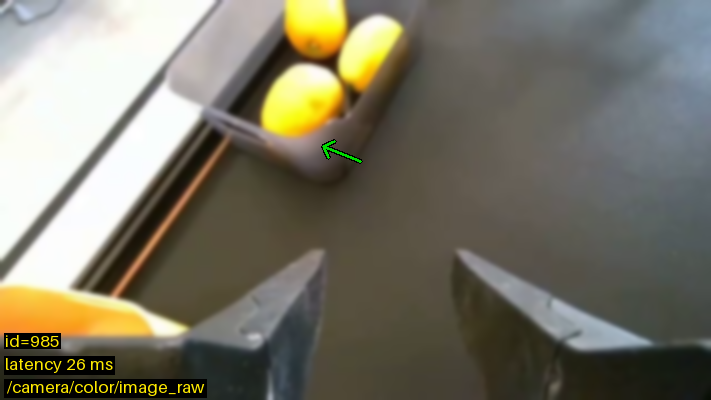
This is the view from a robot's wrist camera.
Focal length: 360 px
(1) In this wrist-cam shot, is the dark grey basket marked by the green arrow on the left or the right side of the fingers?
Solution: Left.
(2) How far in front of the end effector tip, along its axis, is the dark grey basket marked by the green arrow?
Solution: ~14.3 centimetres.
